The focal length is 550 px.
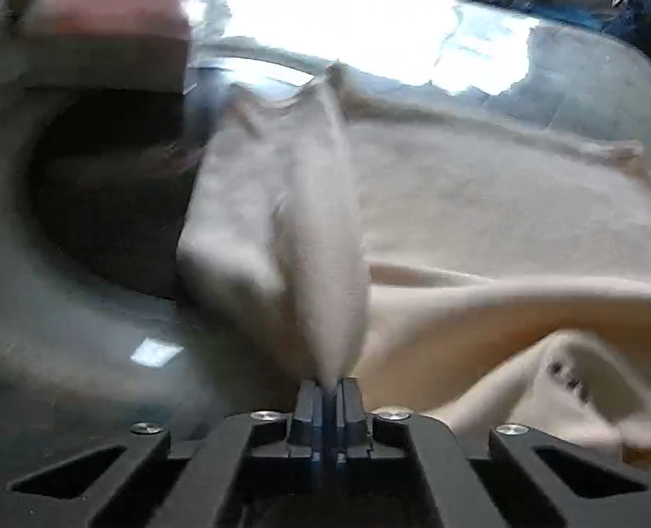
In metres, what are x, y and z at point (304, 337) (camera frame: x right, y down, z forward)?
(-0.007, 0.025, 0.182)

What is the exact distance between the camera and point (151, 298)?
23.7cm

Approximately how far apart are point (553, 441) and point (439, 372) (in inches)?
4.53

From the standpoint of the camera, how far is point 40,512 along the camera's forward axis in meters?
0.062

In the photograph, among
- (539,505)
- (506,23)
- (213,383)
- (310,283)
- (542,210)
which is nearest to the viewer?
(539,505)

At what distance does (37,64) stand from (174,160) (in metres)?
0.123

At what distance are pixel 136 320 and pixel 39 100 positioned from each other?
0.195 m

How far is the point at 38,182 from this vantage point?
0.271 meters

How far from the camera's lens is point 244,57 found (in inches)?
15.67

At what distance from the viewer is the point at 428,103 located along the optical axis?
1.266 feet

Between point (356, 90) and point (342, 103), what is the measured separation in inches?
0.77

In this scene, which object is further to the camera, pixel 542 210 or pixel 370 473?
pixel 542 210

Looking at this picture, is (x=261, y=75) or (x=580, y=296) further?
(x=261, y=75)

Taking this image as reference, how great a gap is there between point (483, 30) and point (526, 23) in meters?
0.107

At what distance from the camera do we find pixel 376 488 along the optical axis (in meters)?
0.101

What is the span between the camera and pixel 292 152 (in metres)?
0.298

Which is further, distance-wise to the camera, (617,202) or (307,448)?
(617,202)

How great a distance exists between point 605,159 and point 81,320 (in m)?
0.384

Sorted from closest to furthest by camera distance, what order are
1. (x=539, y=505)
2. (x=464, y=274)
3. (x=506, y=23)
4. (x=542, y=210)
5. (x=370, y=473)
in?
1. (x=539, y=505)
2. (x=370, y=473)
3. (x=464, y=274)
4. (x=542, y=210)
5. (x=506, y=23)

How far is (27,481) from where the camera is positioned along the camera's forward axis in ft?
0.238

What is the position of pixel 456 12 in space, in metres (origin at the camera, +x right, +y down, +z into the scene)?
(0.151, -0.289, 0.567)

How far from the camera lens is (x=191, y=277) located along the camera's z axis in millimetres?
240

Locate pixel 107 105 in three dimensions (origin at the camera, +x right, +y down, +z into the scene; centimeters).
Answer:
(-14.3, -10.3, 32.7)
